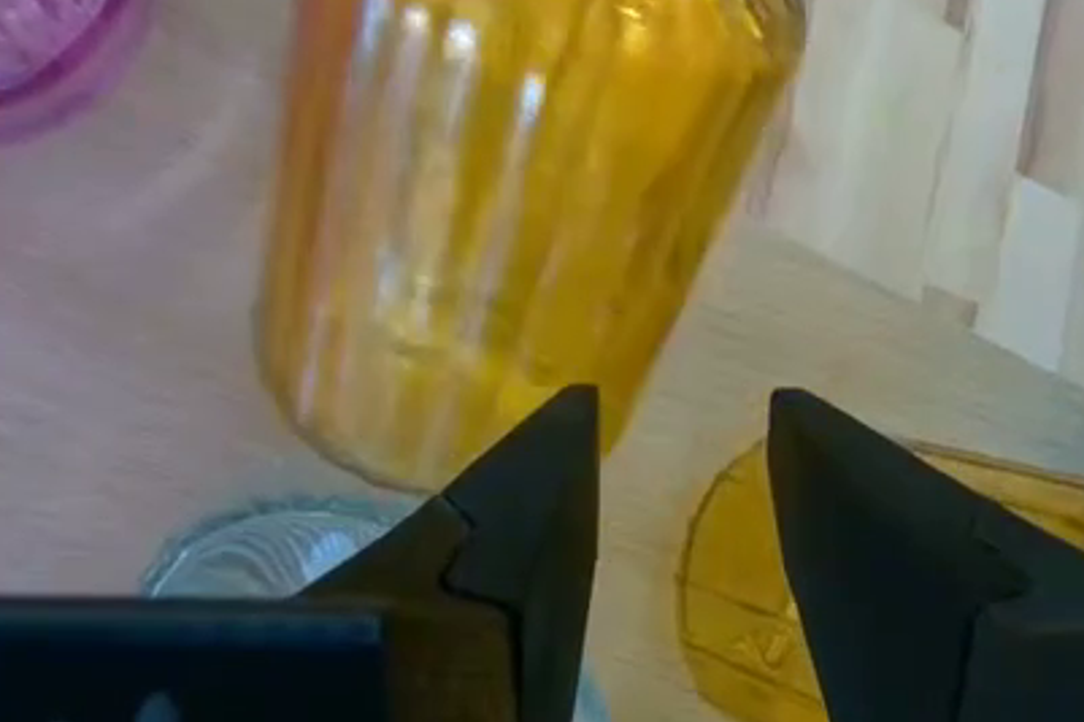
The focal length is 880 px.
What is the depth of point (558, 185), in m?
0.10
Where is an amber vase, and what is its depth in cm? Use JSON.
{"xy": [547, 33], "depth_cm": 9.1}
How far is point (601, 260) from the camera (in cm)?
10.6
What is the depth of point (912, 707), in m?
0.07
